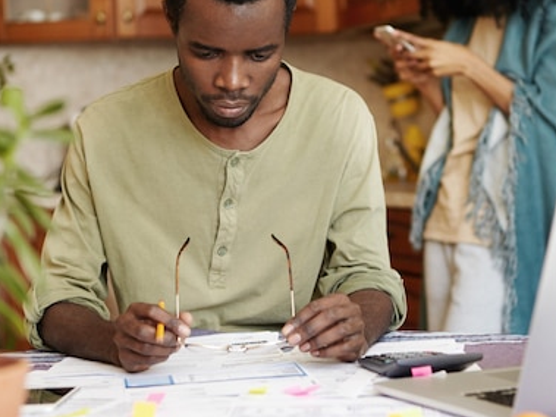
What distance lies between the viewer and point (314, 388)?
1314 mm

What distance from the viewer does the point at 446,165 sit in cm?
295

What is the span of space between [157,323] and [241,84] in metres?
0.44

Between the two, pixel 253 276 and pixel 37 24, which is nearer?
pixel 253 276

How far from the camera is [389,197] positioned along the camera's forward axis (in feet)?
12.2

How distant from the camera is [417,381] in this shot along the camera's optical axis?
1.30 m

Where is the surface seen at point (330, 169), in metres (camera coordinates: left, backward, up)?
(-0.08, -1.89, 0.06)

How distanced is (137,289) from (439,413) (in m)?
0.79

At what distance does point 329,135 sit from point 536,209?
1.04 m

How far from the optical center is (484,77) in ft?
9.22

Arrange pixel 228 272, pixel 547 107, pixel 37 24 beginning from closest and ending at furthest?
pixel 228 272 → pixel 547 107 → pixel 37 24

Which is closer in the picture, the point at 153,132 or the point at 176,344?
the point at 176,344

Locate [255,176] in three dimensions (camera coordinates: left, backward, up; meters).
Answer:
(0.03, -1.86, 0.05)

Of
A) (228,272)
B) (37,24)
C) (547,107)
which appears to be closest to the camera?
(228,272)

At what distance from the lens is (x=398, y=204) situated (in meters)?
3.67

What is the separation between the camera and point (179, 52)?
1.75 m

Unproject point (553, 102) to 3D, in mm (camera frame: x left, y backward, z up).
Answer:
(-639, -2759, 246)

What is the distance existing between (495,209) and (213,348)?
1397mm

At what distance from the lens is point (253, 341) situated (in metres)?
1.59

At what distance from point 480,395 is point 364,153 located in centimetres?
75

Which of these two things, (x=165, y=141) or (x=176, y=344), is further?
(x=165, y=141)

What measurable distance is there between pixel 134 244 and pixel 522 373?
0.95 metres

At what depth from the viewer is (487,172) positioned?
9.33 feet
